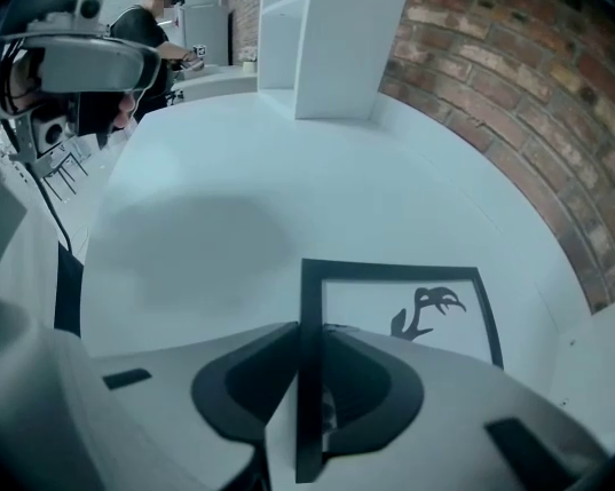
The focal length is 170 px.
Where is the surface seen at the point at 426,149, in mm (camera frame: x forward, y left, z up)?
(307, -265, 212)

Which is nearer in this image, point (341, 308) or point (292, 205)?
point (341, 308)

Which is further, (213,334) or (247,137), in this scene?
(247,137)

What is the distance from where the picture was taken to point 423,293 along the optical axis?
14.3cm

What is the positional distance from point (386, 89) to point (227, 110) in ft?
1.496

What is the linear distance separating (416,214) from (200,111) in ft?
1.692

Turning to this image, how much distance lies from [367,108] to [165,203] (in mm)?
492

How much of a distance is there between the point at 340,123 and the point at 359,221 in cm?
30.2

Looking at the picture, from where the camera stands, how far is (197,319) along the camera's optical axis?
112 mm

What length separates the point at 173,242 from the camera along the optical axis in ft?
0.463

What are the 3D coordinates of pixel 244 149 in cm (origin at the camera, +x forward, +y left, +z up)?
(23.5, 9.7, 14.7)

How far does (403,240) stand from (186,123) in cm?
46.6

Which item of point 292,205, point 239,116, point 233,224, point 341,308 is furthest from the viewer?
point 239,116

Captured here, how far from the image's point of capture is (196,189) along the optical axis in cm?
18.0

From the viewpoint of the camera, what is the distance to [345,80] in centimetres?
28.4

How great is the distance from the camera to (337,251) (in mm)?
159

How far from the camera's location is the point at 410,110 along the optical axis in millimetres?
295

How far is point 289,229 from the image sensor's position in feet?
0.543

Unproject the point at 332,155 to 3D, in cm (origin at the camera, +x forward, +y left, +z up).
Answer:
(25.3, -4.0, 14.4)

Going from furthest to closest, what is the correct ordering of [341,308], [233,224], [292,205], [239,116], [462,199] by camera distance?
[239,116], [462,199], [292,205], [233,224], [341,308]

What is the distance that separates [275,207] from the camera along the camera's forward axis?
0.586 ft

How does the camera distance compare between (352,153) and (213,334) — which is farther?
(352,153)

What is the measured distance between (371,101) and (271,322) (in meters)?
0.528
